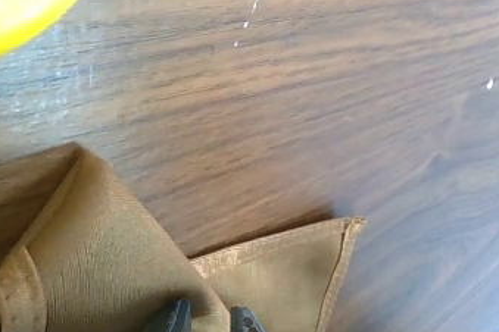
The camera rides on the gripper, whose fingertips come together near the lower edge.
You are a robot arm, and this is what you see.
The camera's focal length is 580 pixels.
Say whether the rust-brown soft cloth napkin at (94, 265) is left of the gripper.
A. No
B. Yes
B. Yes
